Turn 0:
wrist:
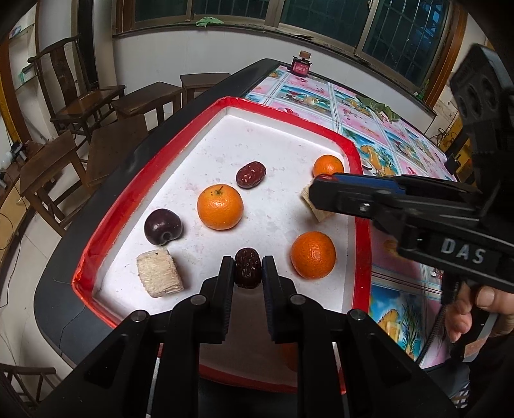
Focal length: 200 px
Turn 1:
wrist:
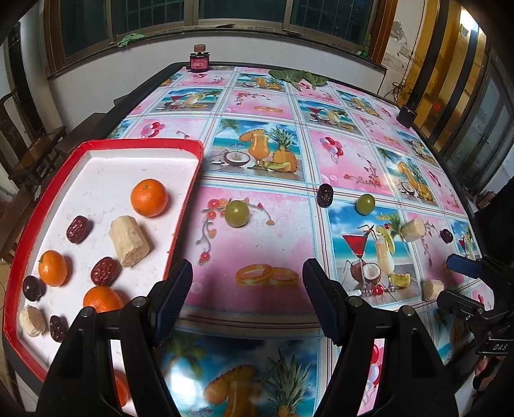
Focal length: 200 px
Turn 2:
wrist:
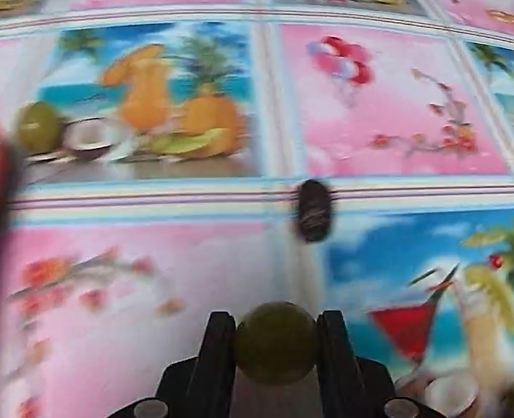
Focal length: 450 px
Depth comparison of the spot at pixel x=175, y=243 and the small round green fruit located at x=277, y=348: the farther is the spot at pixel x=175, y=243.
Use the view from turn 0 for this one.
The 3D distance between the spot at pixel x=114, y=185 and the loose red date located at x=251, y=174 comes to 146 mm.
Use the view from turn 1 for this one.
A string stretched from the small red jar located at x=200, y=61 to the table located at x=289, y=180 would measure 485 mm.
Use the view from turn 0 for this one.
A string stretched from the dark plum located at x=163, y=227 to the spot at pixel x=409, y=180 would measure 184 mm.
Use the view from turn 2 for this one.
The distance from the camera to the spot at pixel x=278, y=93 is 247 mm.
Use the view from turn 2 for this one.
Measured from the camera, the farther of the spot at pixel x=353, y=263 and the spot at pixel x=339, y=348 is the spot at pixel x=353, y=263.
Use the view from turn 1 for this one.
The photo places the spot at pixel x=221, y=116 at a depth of 308 mm.
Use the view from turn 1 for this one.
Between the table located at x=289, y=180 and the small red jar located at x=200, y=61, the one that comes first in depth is the table.
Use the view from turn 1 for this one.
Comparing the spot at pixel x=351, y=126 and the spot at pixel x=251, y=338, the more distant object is the spot at pixel x=351, y=126.
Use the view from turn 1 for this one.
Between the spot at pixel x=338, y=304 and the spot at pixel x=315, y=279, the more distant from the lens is the spot at pixel x=315, y=279.
